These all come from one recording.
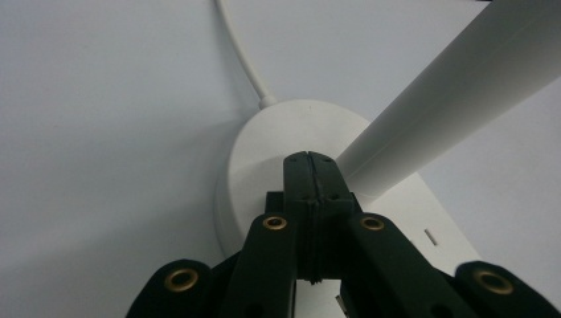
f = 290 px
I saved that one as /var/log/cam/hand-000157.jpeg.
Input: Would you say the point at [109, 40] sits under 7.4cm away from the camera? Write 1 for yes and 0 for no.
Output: 0
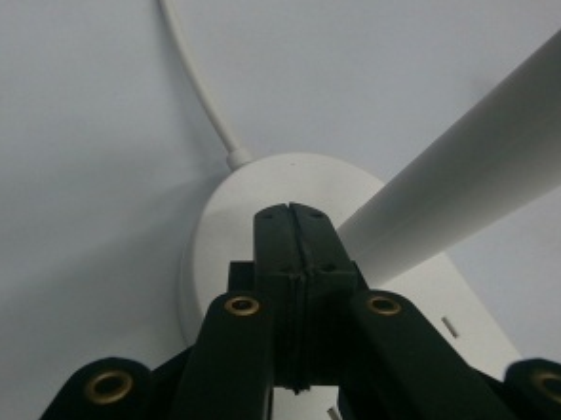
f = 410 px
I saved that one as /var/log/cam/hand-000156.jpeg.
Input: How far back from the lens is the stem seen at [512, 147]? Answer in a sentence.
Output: In camera coordinates, the stem seen at [512, 147] has a depth of 7.5cm.
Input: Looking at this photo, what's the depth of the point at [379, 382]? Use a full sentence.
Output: The distance between the camera and the point at [379, 382] comes out to 6.0cm.
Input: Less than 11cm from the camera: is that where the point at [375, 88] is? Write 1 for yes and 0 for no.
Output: 0
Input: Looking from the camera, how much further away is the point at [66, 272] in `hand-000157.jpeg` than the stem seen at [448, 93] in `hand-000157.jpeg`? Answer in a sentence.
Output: With the stem seen at [448, 93] in `hand-000157.jpeg` set to zero depth, the point at [66, 272] in `hand-000157.jpeg` sits at 3.0cm.
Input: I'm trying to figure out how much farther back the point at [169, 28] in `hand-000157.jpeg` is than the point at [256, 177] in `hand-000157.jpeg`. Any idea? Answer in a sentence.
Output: Depth-wise, the point at [169, 28] in `hand-000157.jpeg` exceeds the point at [256, 177] in `hand-000157.jpeg` by 6.7cm.
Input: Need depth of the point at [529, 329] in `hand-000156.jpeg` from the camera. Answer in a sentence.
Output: The distance from the camera to the point at [529, 329] in `hand-000156.jpeg` is 20.6cm.
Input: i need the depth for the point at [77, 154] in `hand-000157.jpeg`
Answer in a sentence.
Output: The point at [77, 154] in `hand-000157.jpeg` lies at roughly 12.0cm from the camera.
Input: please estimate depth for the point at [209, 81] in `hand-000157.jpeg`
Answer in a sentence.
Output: The distance between the lens and the point at [209, 81] in `hand-000157.jpeg` is 16.8cm.
